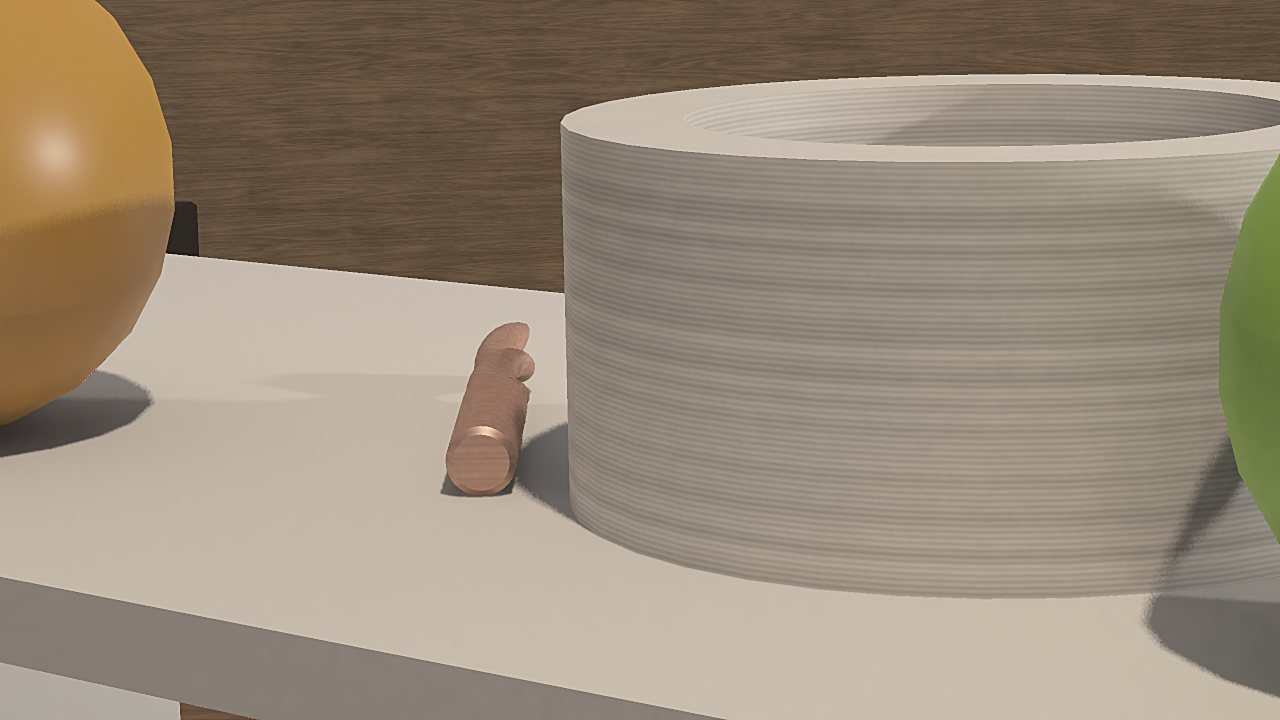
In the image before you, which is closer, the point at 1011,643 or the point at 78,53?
the point at 1011,643

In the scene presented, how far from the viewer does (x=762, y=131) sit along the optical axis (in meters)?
0.408

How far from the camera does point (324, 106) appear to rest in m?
3.918

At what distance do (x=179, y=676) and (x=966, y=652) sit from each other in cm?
8.8

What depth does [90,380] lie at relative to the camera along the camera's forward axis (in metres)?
0.479

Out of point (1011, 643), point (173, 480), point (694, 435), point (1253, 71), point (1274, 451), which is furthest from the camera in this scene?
point (1253, 71)

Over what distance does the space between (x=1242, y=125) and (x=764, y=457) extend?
0.093 metres

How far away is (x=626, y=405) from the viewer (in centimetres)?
36.0

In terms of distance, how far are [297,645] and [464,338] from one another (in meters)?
0.184

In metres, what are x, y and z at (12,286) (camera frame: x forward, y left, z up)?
(0.407, 0.083, 0.010)

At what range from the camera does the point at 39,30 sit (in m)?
0.412

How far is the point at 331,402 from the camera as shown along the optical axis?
45.7 centimetres

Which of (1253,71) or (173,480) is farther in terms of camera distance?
(1253,71)

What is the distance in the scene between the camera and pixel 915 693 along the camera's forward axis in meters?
0.303

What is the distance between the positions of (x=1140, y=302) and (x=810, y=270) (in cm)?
3.6

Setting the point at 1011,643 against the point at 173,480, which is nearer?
the point at 1011,643

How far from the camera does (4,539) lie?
1.230 ft

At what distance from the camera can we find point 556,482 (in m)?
0.400

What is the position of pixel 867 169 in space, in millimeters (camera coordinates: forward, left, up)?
(333, -25, 21)

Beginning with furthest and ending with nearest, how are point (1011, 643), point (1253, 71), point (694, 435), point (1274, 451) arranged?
point (1253, 71) → point (694, 435) → point (1011, 643) → point (1274, 451)

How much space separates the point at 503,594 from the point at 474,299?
21.0 centimetres

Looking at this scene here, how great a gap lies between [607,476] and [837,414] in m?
0.038

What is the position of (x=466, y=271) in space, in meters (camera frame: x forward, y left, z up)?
(3.975, 0.223, 0.114)
